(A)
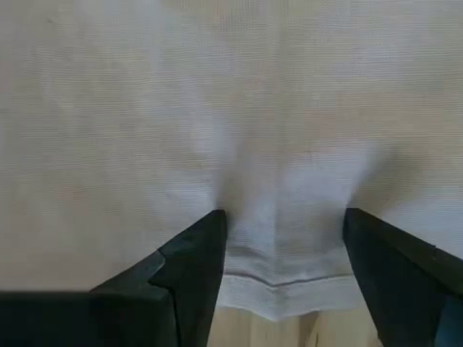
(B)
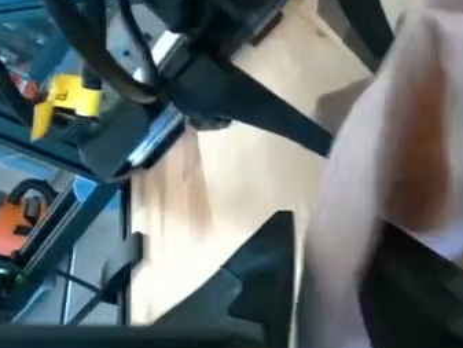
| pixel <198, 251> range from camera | 290 millimetres |
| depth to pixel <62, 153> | 405 millimetres |
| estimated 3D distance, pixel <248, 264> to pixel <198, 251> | 221 millimetres |
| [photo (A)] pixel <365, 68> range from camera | 89 millimetres |
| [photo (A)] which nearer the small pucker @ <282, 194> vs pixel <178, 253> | pixel <178, 253> |
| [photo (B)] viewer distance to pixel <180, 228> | 320 millimetres |
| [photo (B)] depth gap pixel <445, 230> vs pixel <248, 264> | 51 millimetres |
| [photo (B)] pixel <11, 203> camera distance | 2488 millimetres |
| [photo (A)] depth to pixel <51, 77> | 100 millimetres |
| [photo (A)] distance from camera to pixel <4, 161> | 108 millimetres |
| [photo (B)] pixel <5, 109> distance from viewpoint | 371 millimetres |
